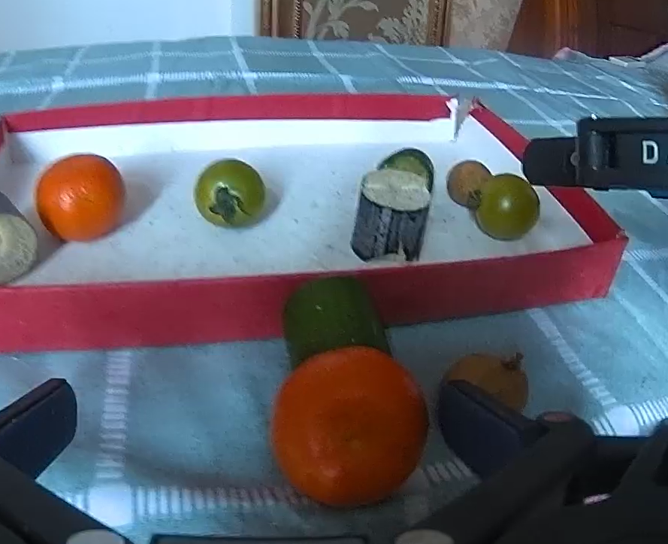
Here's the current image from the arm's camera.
[request] Is the surface at 615,454 further back in the scene than the surface at 541,263?
[reply] no
[request] Does the gap between the lens and the surface at 505,4 exceed 500 mm?
[reply] yes
[request] More than 120 mm between the camera and the surface at 244,448?
[reply] yes
[request] Estimate the true distance between the surface at 267,253 and the surface at 362,98. In millimeters, please.
[reply] 158
[request] How far away from the viewer does the surface at 362,98 sit? In millimeters, please.
[reply] 362
[request] Give me the depth of the surface at 582,318. In millimeters, please.
[reply] 242
